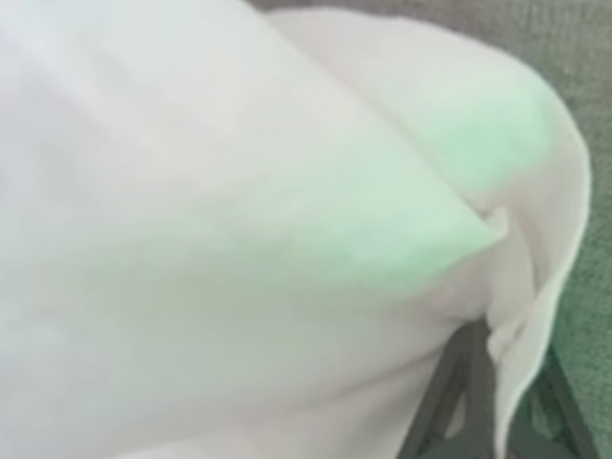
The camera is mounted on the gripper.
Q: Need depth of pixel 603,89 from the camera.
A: The z-distance from the camera to pixel 603,89 is 7.8 cm.
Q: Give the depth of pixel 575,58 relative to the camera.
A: From the viewpoint of this photo, pixel 575,58 is 7.8 cm away.
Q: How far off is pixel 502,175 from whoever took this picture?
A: In this image, the depth of pixel 502,175 is roughly 7.8 cm.
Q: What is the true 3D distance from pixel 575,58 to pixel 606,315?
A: The distance from pixel 575,58 to pixel 606,315 is 3.1 cm.
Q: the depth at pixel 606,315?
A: The camera sees pixel 606,315 at a depth of 8.2 cm.
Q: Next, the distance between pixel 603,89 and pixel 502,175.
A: The real-world distance between pixel 603,89 and pixel 502,175 is approximately 1.6 cm.
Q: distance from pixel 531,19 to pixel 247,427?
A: The distance of pixel 531,19 from pixel 247,427 is about 6.0 cm.
